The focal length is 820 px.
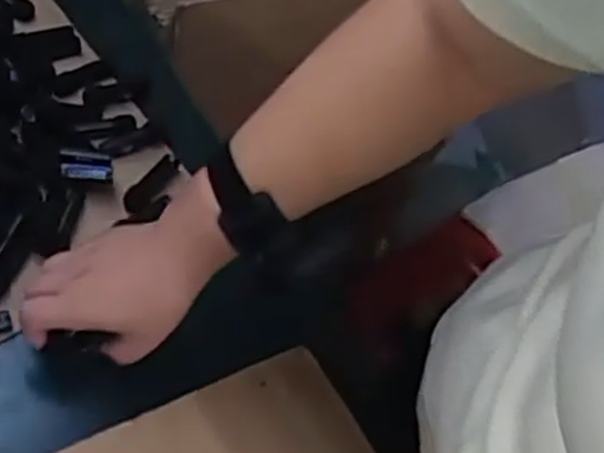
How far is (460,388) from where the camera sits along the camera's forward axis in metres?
0.513

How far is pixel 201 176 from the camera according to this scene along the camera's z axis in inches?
20.60

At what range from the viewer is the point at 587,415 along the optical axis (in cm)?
31.3

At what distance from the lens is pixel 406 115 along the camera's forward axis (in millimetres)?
493

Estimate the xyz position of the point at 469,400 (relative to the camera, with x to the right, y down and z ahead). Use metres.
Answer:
(0.081, 0.093, 0.493)

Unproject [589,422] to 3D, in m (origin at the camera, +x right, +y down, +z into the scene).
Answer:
(0.087, 0.064, 0.313)

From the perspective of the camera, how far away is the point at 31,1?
0.772 meters

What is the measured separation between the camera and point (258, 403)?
622 millimetres

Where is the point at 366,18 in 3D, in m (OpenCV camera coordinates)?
(0.029, -0.112, 0.470)

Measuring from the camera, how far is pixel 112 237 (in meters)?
0.553

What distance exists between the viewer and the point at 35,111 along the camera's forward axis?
2.249 ft

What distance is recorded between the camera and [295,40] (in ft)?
2.873

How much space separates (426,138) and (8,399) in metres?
0.351

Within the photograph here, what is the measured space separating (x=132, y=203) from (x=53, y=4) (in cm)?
25.1
